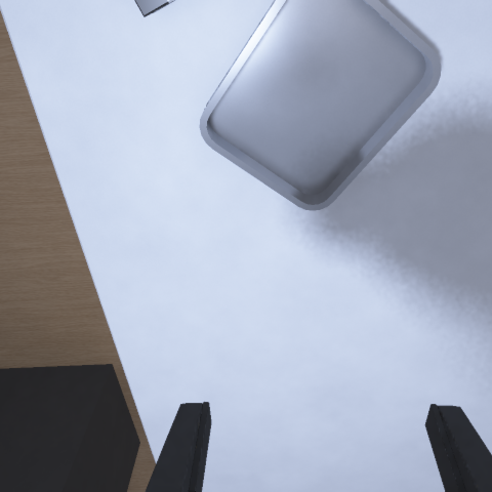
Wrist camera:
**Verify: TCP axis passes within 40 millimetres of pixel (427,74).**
Nope.

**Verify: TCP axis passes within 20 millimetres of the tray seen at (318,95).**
Nope.

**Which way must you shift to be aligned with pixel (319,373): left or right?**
Right.

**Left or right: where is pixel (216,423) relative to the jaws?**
Left.

